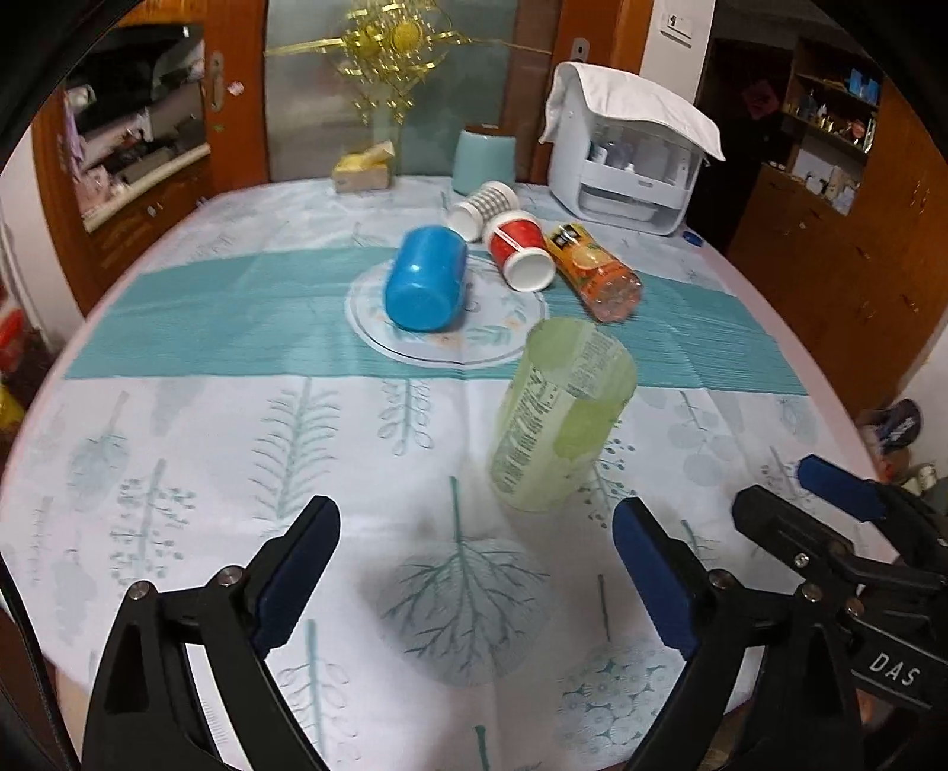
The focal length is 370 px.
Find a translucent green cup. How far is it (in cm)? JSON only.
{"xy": [560, 416], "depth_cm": 15.6}
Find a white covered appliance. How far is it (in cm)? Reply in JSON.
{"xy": [628, 161], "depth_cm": 49.5}
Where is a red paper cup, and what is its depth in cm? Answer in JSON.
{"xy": [520, 252], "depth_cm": 34.4}
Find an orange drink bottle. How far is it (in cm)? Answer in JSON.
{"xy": [593, 271], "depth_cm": 33.6}
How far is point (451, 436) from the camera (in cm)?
25.3
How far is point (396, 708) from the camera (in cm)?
13.6
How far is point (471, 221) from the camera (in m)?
0.42
